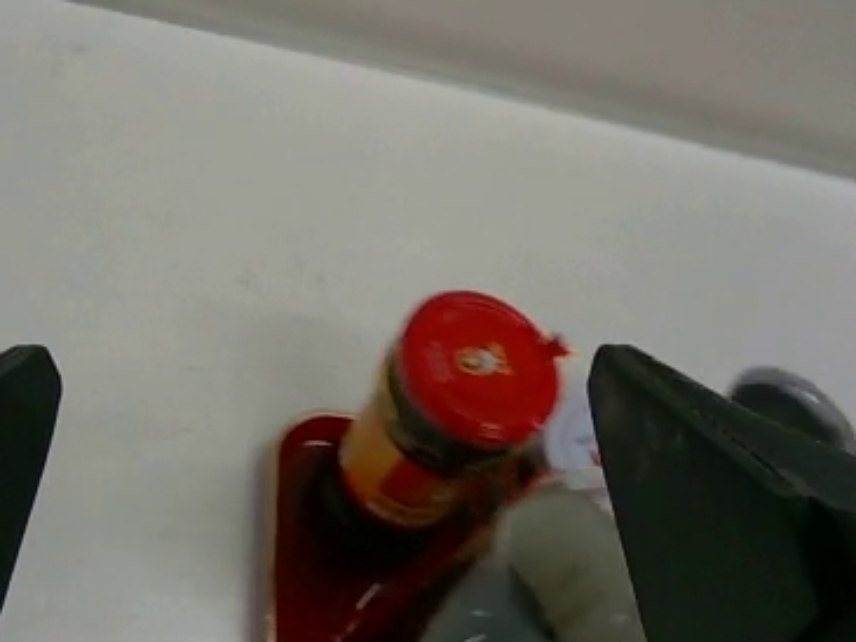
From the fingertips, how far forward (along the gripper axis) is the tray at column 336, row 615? Around 6 cm forward.
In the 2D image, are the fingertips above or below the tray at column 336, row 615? The fingertips appear above the tray at column 336, row 615 in the 2D image.
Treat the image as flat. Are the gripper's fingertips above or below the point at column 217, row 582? The gripper's fingertips appear above the point at column 217, row 582 in the image.
